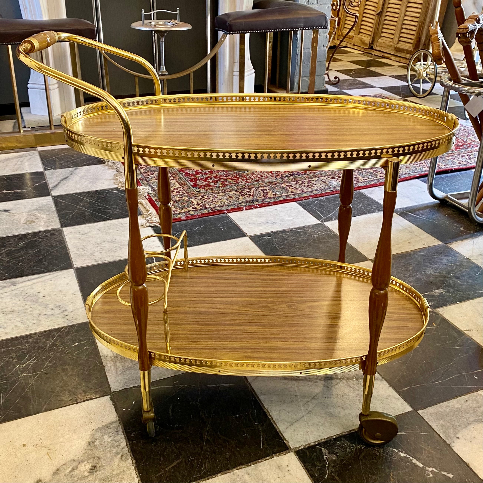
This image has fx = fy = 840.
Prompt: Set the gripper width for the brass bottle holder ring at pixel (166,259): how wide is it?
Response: About 0.09 meters

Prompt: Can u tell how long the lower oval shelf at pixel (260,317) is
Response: About 0.69 meters

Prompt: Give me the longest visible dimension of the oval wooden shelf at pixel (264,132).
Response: About 0.71 meters

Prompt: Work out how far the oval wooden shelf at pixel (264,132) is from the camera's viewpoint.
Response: About 1.54 meters

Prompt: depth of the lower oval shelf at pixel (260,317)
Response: About 1.72 meters

